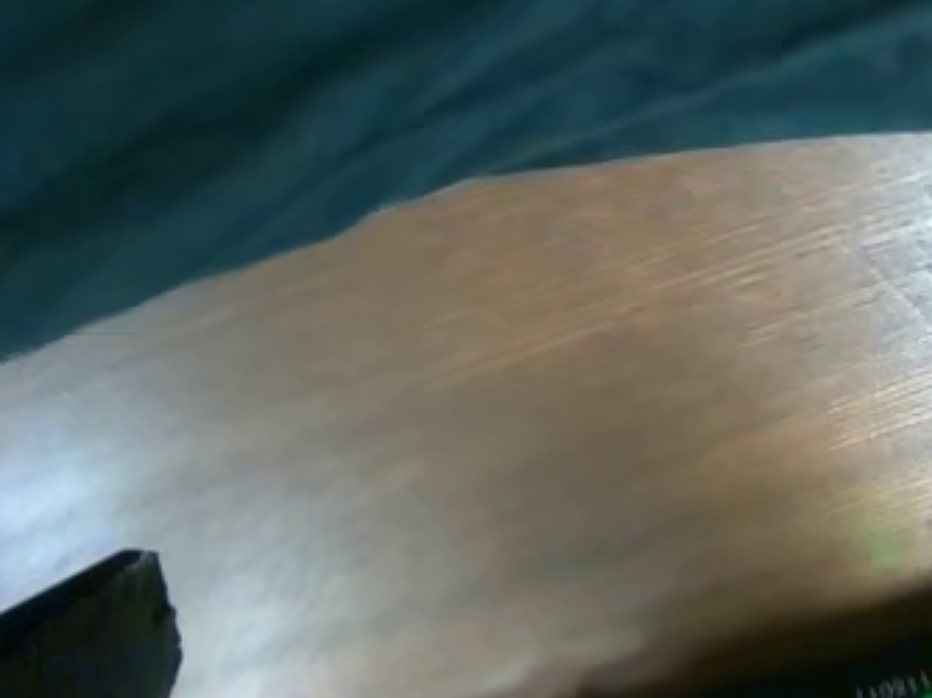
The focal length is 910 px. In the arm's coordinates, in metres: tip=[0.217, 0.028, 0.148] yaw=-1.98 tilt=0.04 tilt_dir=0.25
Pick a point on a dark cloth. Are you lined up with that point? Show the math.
Dark cloth: at (146, 12)
Spot straight below the gripper: (614, 170)
Gap right in the image: about -0.119 m
Gap up in the image: about 0.042 m
Image right, in the arm's axes = (cos(yaw), sin(yaw)) = (cos(-1.98), sin(-1.98)) = (-0.398, -0.917)
Image up, in the arm's axes = (-sin(yaw), cos(yaw)) = (0.917, -0.398)
Move = gap right * image right + gap up * image up = -0.119 * (-0.398, -0.917) + 0.042 * (0.917, -0.398) = (0.086, 0.092) m
Goal = tip + move = (0.217, 0.028) + (0.086, 0.092) = (0.303, 0.120) m
Length of the move = sqrt(0.086^2 + 0.092^2) = 0.126 m
Lined up (within 0.02 m)? 0.126 >= 0.02, so no
